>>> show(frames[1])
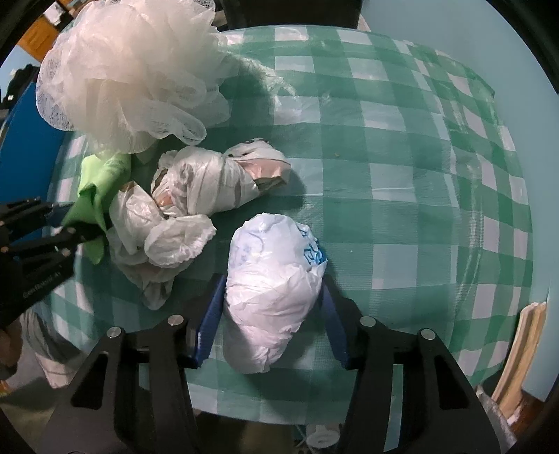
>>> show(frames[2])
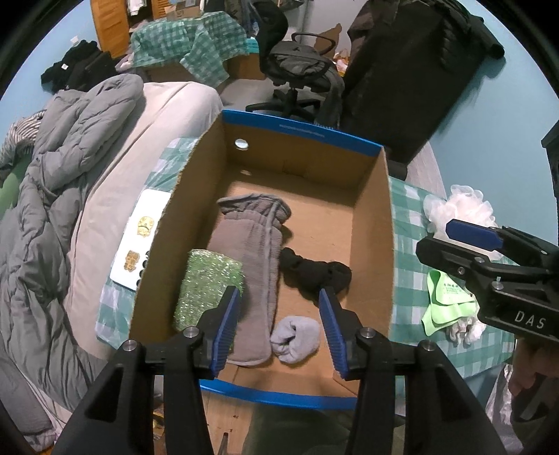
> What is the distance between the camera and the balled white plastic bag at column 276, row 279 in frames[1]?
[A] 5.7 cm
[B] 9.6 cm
B
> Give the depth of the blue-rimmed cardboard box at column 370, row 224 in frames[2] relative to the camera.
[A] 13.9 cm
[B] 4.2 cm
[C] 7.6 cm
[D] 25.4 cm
D
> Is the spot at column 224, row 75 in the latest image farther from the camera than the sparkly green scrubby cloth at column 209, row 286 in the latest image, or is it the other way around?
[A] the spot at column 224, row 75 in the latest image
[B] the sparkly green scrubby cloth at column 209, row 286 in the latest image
A
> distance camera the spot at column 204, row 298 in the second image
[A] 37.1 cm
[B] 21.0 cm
B
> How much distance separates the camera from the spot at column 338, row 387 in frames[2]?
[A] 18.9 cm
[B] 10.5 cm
A
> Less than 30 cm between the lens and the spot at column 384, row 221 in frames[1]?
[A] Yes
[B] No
A
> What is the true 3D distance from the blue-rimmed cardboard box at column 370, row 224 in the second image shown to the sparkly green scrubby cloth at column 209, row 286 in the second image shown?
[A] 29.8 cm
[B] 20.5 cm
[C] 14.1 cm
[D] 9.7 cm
B
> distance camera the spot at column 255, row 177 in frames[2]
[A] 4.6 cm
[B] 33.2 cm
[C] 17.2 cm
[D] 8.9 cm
B
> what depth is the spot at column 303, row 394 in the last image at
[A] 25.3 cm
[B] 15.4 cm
B
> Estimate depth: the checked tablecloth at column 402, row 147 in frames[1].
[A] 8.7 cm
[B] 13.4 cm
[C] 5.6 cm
B
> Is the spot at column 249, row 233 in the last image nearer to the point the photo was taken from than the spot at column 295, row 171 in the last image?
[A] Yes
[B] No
A
